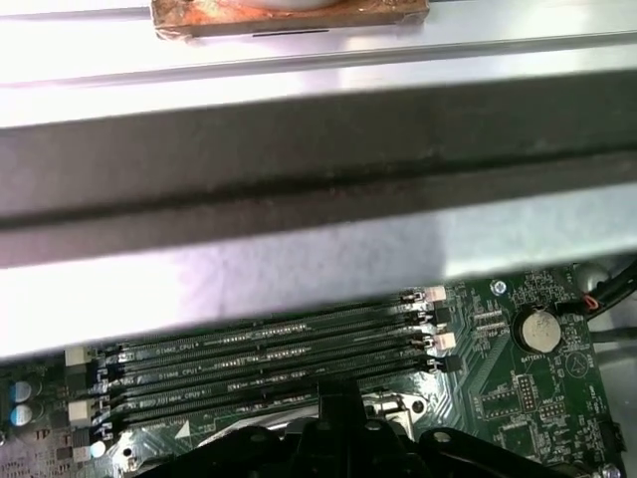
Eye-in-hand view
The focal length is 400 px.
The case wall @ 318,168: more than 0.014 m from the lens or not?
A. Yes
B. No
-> A.
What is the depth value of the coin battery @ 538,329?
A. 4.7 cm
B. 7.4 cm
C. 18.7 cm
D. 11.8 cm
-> C.
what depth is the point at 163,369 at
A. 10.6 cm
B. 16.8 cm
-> B.
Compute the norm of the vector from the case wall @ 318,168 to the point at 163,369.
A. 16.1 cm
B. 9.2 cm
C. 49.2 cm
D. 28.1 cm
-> A.
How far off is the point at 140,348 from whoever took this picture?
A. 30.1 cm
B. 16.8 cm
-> B.
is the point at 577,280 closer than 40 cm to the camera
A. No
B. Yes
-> B.
